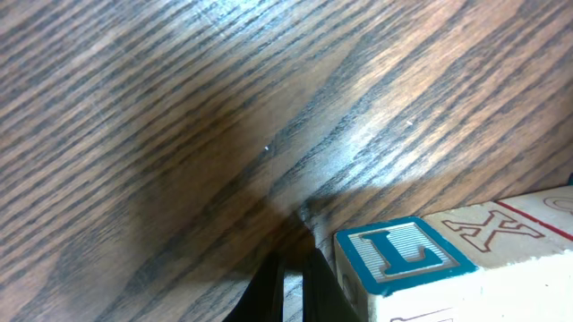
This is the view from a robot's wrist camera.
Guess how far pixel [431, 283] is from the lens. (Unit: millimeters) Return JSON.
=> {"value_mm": 67}
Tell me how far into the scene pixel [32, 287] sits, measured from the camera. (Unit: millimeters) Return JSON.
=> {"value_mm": 85}
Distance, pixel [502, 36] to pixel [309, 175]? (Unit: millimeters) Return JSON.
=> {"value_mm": 71}
